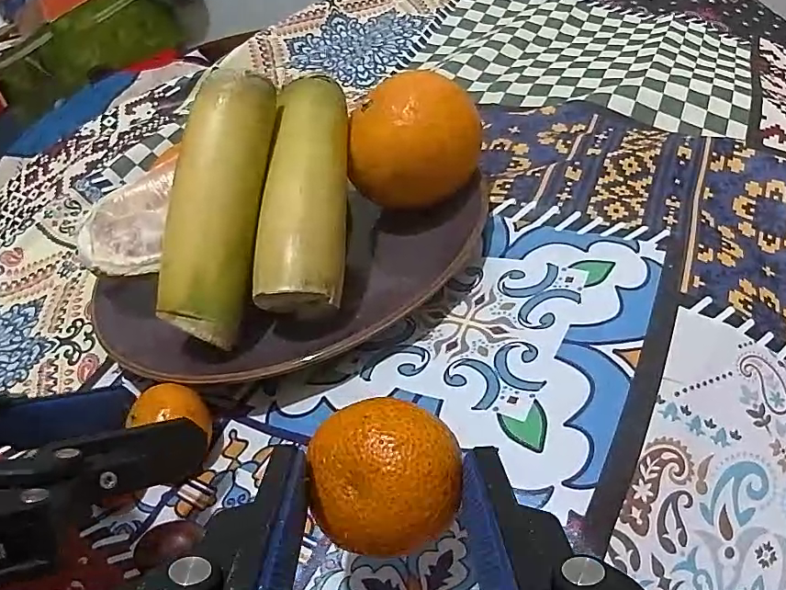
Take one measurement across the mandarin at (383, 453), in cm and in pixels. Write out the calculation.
Physical size: about 3.5 cm
Endpoints: (379, 398), (392, 555)
Size in pixels = sqrt((392 - 379)^2 + (555 - 398)^2) = 158 px
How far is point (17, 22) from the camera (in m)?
1.259
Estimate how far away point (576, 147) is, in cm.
27.8
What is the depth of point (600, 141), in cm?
27.6
